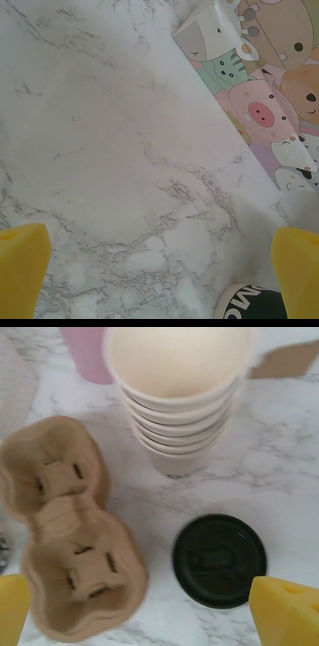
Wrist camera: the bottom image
Relative to the gripper, how far over to the left or right is the carrier located at (68, 530)?
left by 2.6 in
how far ahead of the gripper tips is the carrier located at (68, 530) along its axis
5.3 in
